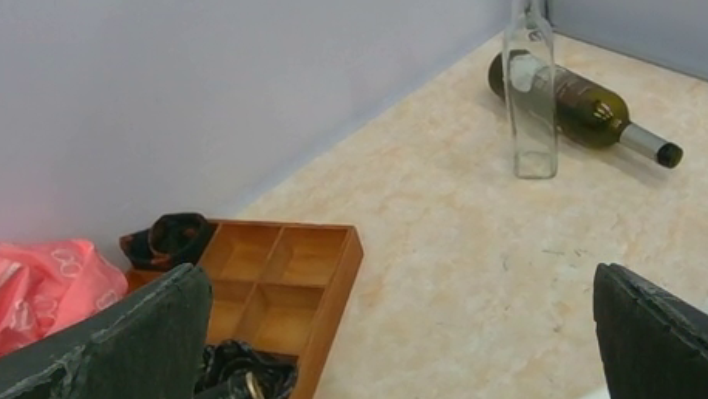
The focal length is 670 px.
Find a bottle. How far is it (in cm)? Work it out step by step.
Position in the image: (526, 75)
Edges: (498, 75), (555, 74)
Size in the image = sqrt((555 - 498)**2 + (75 - 74)**2) = 57 px
Physical size ~ 6.4 cm
Depth = focal length * physical size / size in the image = 670 * 6.4 / 57 = 75.2 cm
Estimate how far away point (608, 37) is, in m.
1.096
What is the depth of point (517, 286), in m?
0.719
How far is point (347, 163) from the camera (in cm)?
93.0
